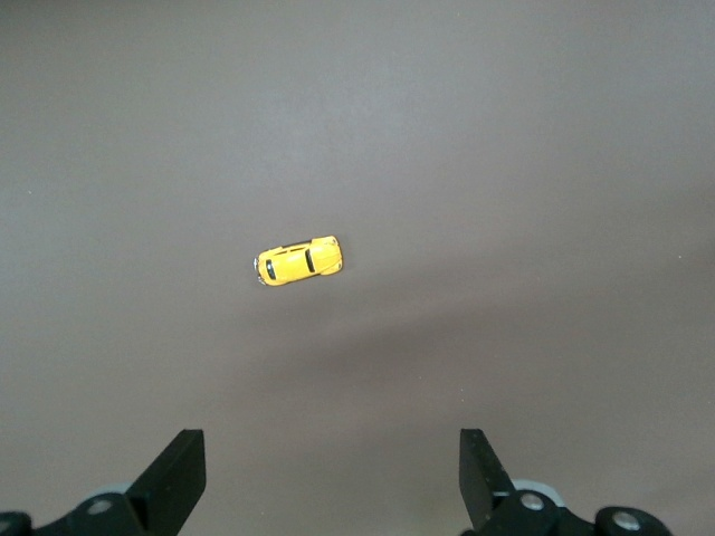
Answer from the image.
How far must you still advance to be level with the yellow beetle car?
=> Looks like 14.6 in.
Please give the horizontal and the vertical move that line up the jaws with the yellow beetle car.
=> Correction is 2.7 in left and 1.7 in up.
